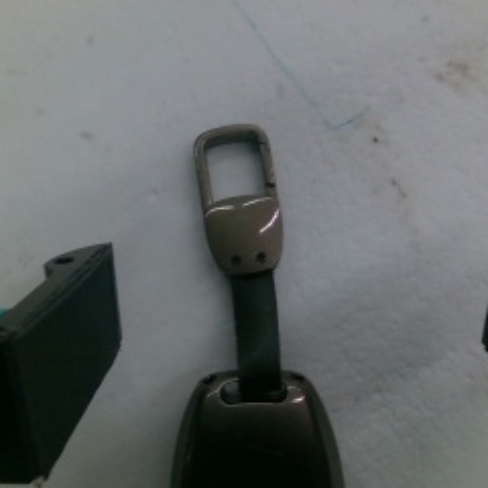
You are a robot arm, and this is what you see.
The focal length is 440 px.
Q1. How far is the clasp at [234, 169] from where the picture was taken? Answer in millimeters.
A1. 128 mm.

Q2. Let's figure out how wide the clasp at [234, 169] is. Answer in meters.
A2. 0.020 m.

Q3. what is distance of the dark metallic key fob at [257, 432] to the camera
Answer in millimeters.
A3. 100 mm.

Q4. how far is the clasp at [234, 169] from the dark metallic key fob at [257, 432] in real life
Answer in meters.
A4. 0.071 m.

